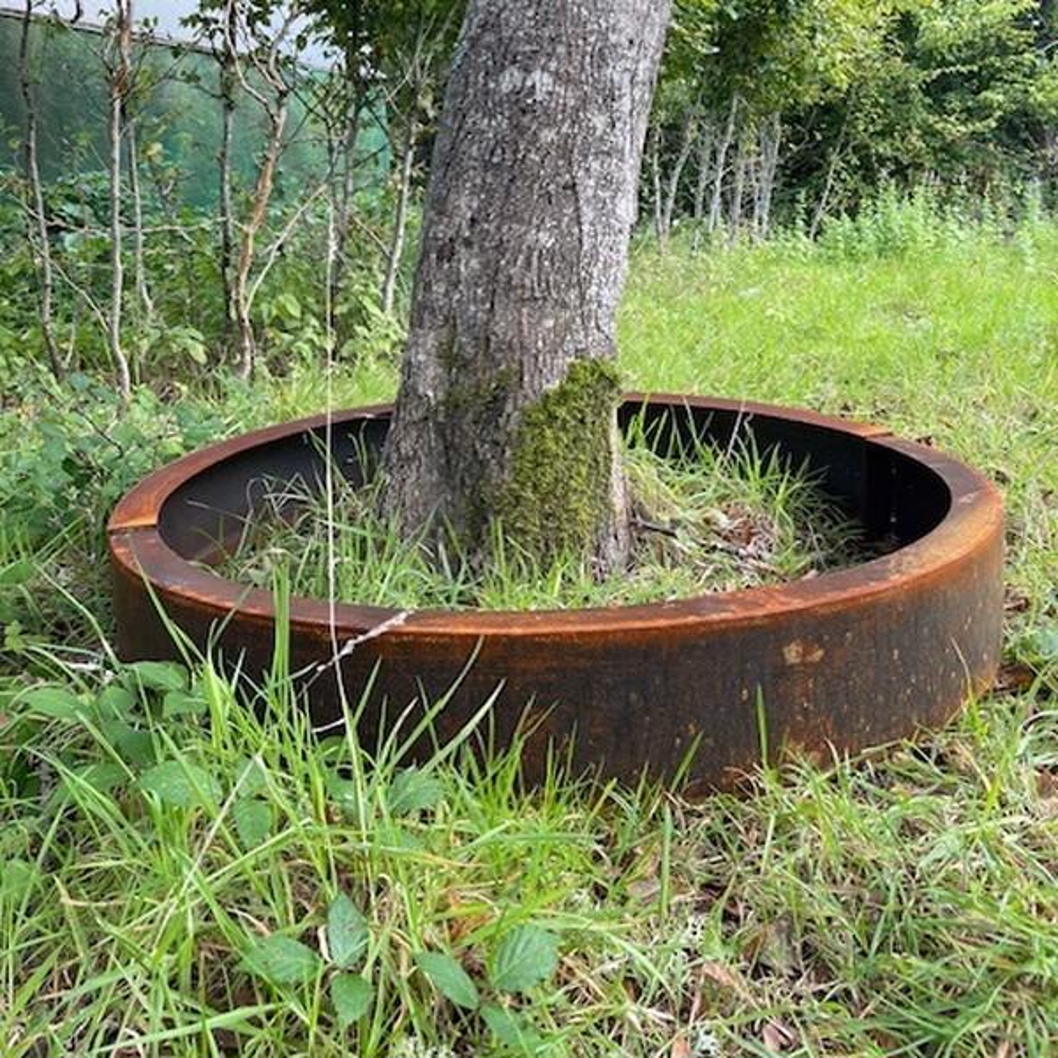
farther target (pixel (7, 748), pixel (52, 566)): pixel (52, 566)
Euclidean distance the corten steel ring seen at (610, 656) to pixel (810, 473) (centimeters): 128
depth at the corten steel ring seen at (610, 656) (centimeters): 268
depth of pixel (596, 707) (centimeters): 270
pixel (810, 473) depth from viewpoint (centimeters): 380
